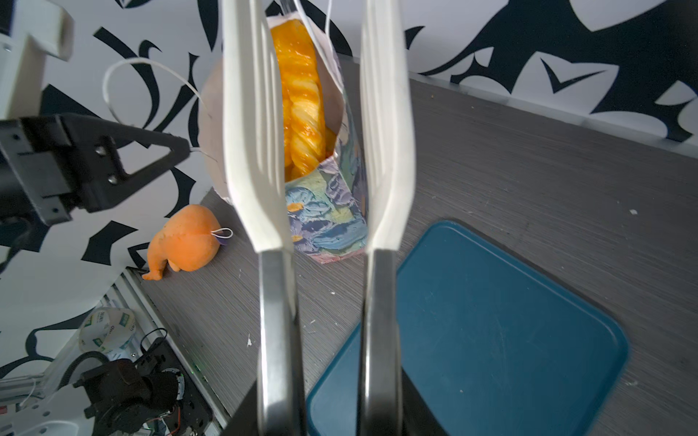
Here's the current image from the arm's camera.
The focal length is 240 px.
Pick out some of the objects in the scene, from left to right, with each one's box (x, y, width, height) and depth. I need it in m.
- orange plush toy: [143, 205, 80, 75]; 0.462 m
- floral paper gift bag: [198, 12, 170, 251]; 0.268 m
- blue tray: [307, 221, 321, 215]; 0.334 m

